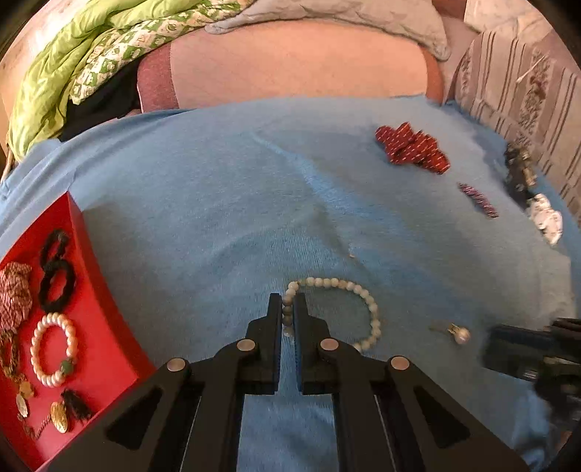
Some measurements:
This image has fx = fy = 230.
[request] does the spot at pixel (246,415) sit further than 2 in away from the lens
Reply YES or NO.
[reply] YES.
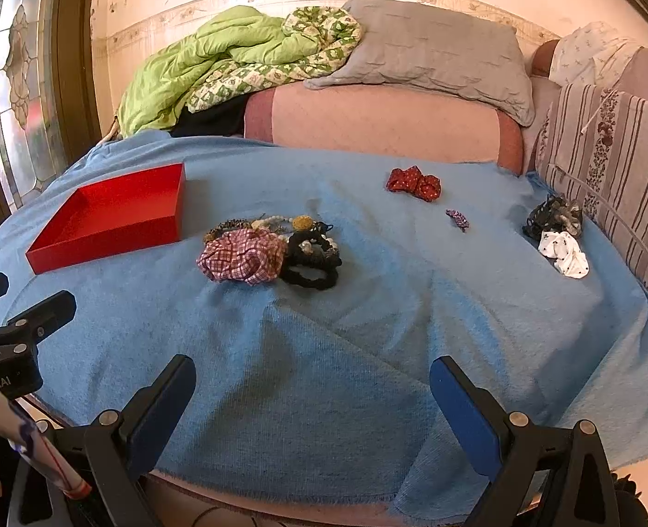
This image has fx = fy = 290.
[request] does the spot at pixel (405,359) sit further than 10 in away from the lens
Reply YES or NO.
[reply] NO.
